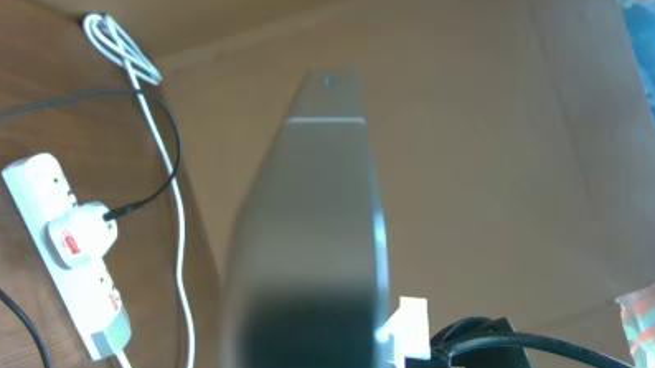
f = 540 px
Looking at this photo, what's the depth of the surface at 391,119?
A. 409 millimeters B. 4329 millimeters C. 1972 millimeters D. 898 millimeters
D. 898 millimeters
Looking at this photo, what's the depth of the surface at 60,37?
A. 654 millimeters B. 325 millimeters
A. 654 millimeters
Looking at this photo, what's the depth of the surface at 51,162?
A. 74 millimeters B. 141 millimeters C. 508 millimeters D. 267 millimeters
C. 508 millimeters
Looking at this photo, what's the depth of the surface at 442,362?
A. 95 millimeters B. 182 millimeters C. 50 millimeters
B. 182 millimeters
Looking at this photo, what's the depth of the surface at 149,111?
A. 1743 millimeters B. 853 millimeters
B. 853 millimeters
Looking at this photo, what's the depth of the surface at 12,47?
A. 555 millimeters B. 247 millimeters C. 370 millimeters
A. 555 millimeters
